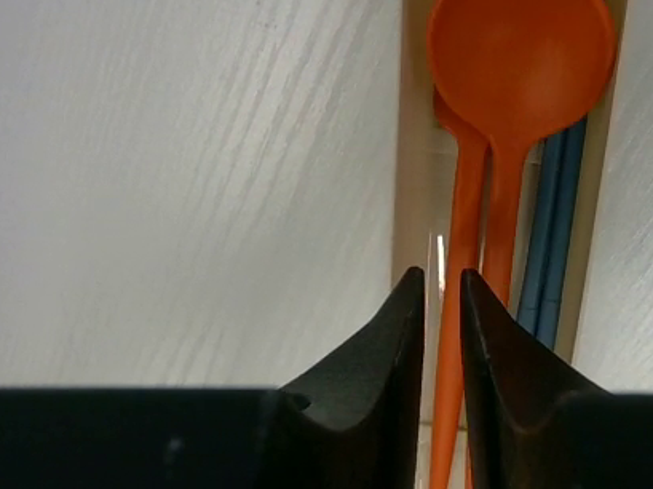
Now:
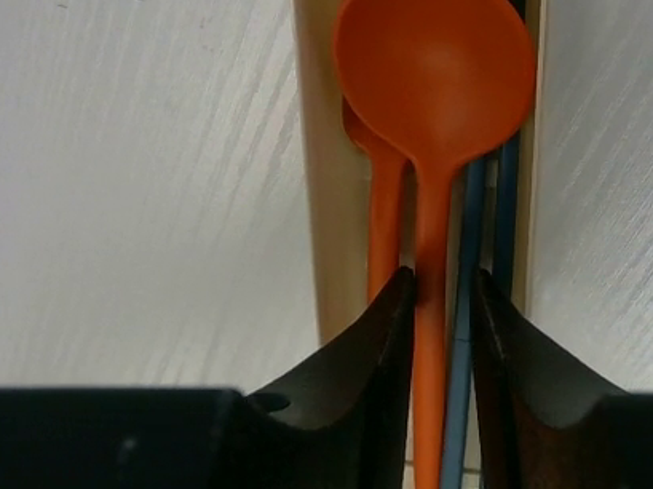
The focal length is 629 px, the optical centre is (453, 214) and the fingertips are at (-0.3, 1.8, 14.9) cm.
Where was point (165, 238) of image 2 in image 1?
[212, 207]
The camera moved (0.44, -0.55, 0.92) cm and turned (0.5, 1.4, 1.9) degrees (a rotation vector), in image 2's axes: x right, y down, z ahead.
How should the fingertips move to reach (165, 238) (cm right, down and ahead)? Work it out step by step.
In image 1: (212, 207)
Lens distortion: small
Corrected for the turn = (212, 207) rotated by (-0.5, -1.4, -1.9) degrees = (194, 221)
Parallax in x = 194 - 165 = 29 px
Pixels from centre = 194 - 453 = -259 px
Depth = (focal length * move right - pixels from centre * move ahead) / parallax = (629 * 0.44 - (-259) * 0.92) / 29 = (276.76 - (-238.28)) / 29 = 515.04 / 29 = 17.8 cm
Right of the camera = (x - centre x) * depth / focal length = (165 - 453) * 17.8 / 629 = -8.2 cm
Down from the camera = (y - centre y) * depth / focal length = (238 - 214) * 17.8 / 629 = 0.7 cm
From the fingertips = (right, down, depth) - fingertips = (-8.2, 0.7, 17.8) - (-0.3, 1.8, 14.9) = (-7.9, -1.1, 2.9) cm
Is that point where the fingertips would close? no
